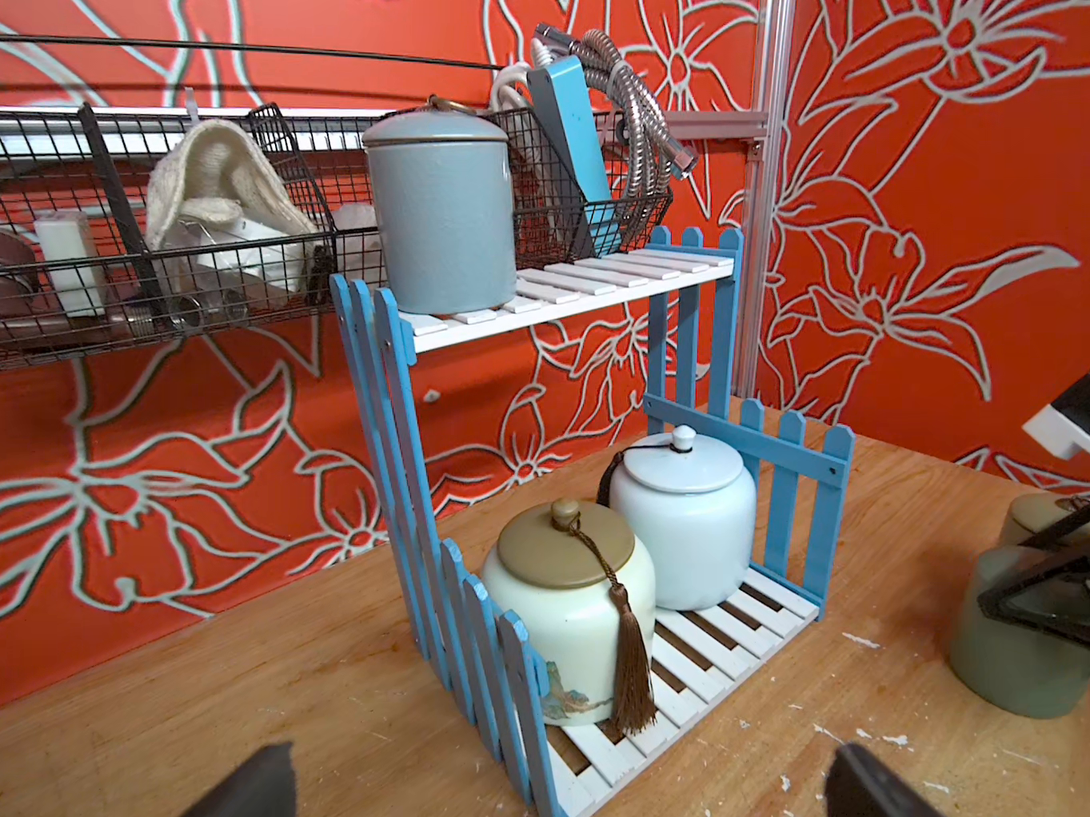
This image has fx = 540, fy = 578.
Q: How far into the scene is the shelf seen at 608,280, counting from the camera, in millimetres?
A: 374
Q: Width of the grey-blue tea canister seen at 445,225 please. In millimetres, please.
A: 73
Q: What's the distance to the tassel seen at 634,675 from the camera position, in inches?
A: 13.6
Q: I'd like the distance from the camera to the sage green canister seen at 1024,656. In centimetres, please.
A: 37.0
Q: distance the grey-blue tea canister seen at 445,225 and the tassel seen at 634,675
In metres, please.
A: 0.275
